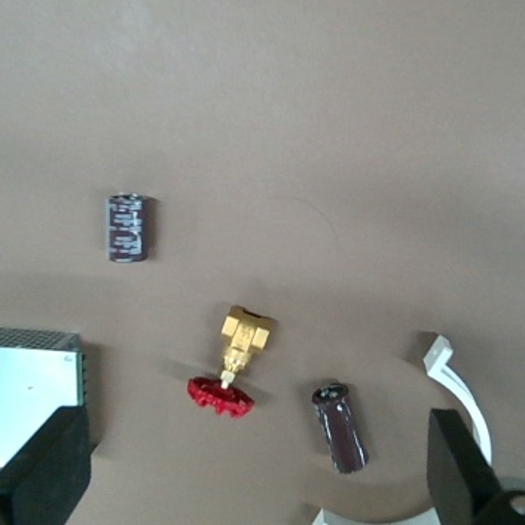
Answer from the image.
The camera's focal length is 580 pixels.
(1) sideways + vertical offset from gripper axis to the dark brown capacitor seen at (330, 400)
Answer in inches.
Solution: right by 1.5in / down by 3.8in
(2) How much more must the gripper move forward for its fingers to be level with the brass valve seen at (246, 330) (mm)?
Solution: ~259mm
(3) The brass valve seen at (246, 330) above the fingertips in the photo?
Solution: yes
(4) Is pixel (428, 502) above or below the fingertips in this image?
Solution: below
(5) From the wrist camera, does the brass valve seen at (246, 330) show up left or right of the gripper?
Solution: left
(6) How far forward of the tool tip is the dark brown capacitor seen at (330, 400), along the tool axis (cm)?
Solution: ~26.2cm
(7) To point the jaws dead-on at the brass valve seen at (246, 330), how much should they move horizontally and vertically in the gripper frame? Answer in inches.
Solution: left by 1.0in / down by 1.6in
